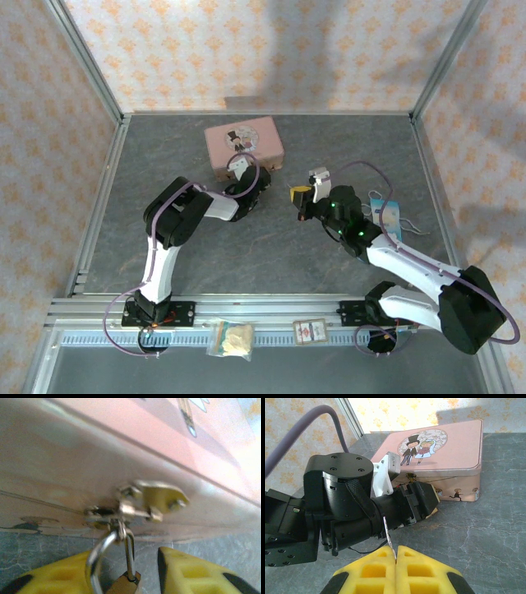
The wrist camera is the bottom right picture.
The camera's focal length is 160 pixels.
- How much farther from the camera is pixel [514, 429] than pixel [484, 460]?
1. 110 mm
2. 58 mm
- 2
- How much farther from the camera is pixel [407, 404] than pixel [334, 539]?
1. 381 mm
2. 217 mm
- 1
- How much farther from the camera is pixel [411, 506] than pixel [335, 517]?
1. 25 mm
2. 50 mm
- 2
- What is the Euclidean distance between pixel [411, 506] and pixel [514, 429]?
1. 275 mm
2. 982 mm
3. 642 mm
4. 420 mm
- 4
- I need the actual distance from pixel [484, 460] to pixel [335, 517], not the on-screen one.
1. 364 mm
2. 246 mm
- 1
- What's the range from the camera to pixel [307, 469]?
1. 283 mm
2. 155 mm
- 2
